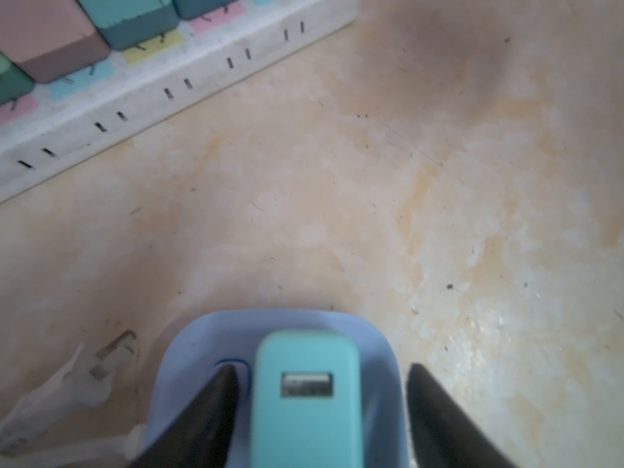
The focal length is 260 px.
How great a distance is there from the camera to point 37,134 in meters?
0.142

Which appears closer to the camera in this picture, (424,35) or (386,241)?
(386,241)

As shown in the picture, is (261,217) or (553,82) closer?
(261,217)

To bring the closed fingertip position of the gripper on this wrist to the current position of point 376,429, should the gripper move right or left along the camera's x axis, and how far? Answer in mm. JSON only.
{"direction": "right", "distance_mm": 20}

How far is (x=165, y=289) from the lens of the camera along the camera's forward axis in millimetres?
144

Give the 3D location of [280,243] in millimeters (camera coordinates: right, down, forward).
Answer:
(-18, 5, 151)

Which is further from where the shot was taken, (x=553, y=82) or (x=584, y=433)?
(x=553, y=82)

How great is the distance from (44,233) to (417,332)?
0.699 feet

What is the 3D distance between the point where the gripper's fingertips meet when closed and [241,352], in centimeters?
3.2

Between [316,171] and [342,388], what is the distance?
12.5cm

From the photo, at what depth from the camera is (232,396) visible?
0.306ft

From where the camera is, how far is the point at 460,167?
0.540 feet

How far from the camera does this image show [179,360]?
104mm

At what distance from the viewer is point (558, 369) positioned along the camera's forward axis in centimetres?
13.0

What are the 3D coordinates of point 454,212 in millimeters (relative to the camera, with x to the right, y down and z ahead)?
(86, -12, 156)

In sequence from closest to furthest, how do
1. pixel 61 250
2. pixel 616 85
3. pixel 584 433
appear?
pixel 584 433 < pixel 61 250 < pixel 616 85

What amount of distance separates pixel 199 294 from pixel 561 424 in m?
0.189

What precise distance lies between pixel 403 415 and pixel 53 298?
17.9 centimetres

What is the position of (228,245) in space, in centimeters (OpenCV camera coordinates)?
(-4.7, 0.6, 15.1)

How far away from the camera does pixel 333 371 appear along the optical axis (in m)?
0.063

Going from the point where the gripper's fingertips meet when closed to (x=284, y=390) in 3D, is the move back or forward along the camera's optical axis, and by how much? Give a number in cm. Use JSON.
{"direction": "back", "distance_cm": 3.3}

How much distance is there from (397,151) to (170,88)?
0.145 meters

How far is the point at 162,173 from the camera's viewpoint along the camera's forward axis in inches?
6.51

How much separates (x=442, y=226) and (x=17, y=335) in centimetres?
23.2

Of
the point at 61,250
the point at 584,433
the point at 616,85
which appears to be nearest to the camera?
the point at 584,433

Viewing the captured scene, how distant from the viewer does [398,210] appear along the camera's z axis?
0.156 m

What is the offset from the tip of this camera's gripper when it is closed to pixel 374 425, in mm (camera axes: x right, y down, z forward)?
(19, 16, 1)
